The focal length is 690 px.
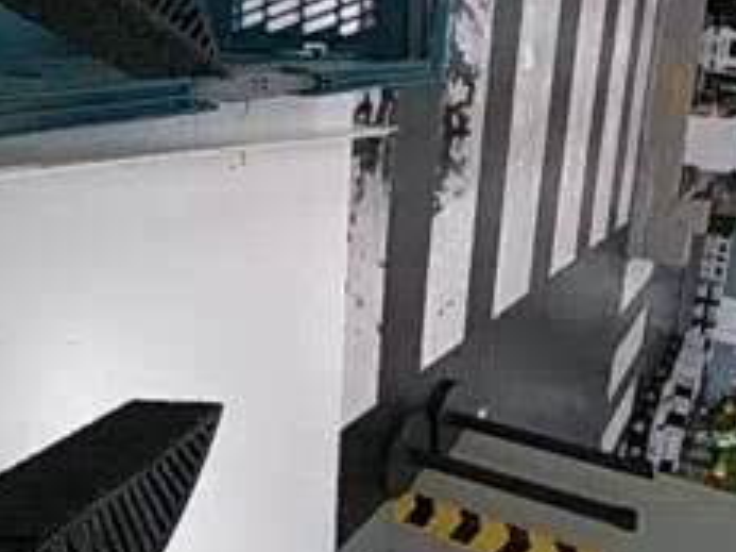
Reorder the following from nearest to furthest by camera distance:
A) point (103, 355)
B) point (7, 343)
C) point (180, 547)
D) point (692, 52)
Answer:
point (7, 343) < point (103, 355) < point (180, 547) < point (692, 52)

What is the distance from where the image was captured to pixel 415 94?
2241 mm

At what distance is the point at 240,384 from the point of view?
21.89 inches

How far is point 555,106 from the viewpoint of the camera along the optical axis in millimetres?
3567

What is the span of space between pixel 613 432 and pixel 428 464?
576.8 centimetres

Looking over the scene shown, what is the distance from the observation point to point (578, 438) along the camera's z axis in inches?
228.00

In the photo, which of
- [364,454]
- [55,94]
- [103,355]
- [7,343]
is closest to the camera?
[55,94]

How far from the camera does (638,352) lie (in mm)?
8275

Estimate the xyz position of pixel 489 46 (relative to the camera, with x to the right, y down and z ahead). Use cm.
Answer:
(48.4, -91.3, 266.2)

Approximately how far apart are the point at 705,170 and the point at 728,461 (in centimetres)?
413.4

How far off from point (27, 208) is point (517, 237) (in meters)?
3.175

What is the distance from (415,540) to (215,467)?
2340mm

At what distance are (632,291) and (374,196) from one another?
5.690 m

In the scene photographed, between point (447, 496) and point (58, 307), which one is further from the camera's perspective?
point (447, 496)

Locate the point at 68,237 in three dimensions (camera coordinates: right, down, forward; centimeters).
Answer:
(-16.2, -2.2, 40.4)

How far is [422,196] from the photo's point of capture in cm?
242.8

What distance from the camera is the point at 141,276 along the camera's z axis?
45.3 cm

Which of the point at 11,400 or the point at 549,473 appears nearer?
the point at 11,400

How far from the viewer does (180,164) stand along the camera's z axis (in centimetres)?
45.9

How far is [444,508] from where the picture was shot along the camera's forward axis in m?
2.630

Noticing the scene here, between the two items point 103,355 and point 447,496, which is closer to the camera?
point 103,355

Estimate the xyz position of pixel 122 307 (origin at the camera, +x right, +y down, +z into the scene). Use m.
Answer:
(-0.147, 0.019, 0.446)

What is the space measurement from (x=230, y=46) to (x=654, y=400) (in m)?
9.873
